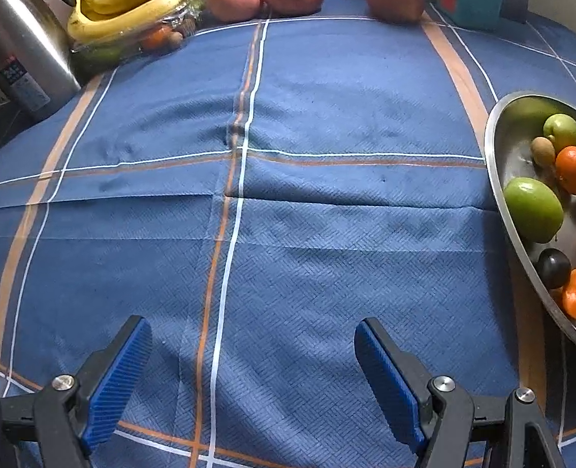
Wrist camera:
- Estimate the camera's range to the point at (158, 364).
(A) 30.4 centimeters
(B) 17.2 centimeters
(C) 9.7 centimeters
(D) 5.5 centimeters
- (B) 17.2 centimeters
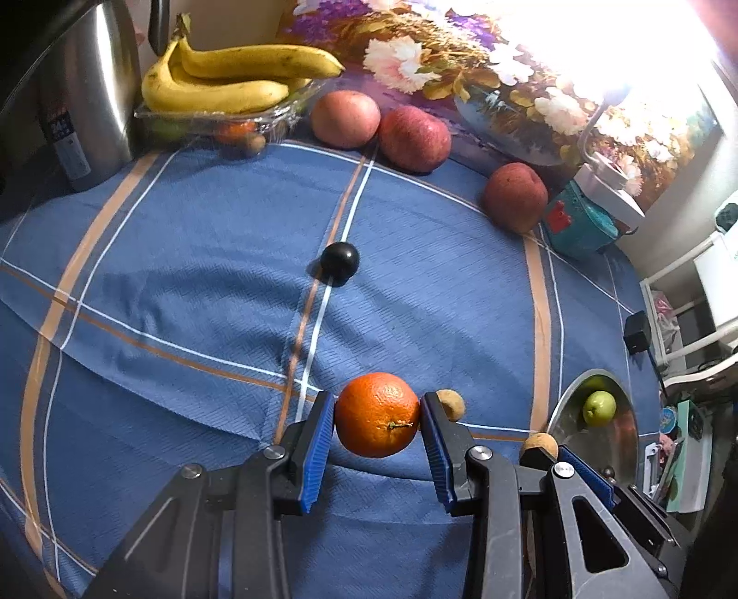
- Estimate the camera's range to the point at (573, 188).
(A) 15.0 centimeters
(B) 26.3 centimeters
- (B) 26.3 centimeters
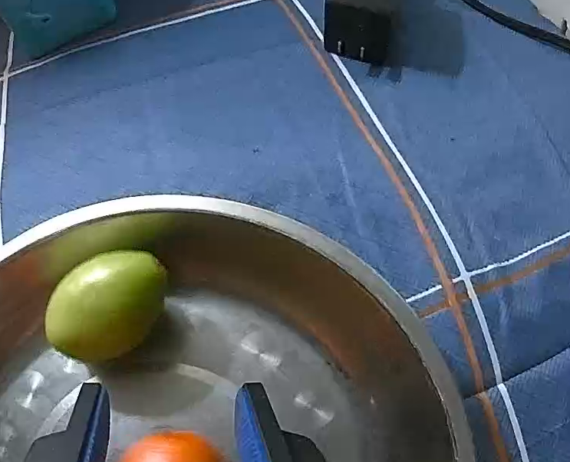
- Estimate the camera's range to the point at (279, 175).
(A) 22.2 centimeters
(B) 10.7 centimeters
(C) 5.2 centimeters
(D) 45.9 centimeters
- (A) 22.2 centimeters
